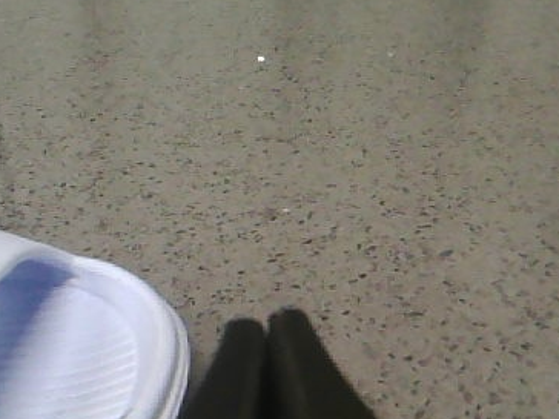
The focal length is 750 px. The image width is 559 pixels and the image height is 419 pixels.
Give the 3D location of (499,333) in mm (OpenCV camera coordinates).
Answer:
(65, 36, 225)

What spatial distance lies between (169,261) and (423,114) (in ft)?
0.51

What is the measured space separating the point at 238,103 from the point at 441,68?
0.378 ft

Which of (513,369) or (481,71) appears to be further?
(481,71)

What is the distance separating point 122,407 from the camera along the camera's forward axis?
0.559 feet

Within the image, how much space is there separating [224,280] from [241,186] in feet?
0.20

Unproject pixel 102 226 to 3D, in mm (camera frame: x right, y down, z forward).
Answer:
(-66, 6, 280)

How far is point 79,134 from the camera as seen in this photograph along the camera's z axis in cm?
34.5

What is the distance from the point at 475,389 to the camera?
20.7 cm

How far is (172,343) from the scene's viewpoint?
0.596ft

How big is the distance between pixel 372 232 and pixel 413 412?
84 millimetres

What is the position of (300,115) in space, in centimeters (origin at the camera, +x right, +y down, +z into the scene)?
(1.0, -4.5, 35.8)

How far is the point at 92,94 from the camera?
0.39m

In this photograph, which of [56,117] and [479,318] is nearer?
[479,318]

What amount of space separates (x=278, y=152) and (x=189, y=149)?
0.130 ft

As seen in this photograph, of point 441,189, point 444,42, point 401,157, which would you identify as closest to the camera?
point 441,189

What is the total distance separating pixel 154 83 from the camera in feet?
1.30

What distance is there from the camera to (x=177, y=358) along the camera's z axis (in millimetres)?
180

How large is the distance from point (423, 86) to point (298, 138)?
85 mm

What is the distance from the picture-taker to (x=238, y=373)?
0.10 metres

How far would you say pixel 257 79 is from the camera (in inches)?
15.71

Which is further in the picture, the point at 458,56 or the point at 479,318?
the point at 458,56

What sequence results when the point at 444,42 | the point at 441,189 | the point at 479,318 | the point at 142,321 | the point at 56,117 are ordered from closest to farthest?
the point at 142,321 → the point at 479,318 → the point at 441,189 → the point at 56,117 → the point at 444,42
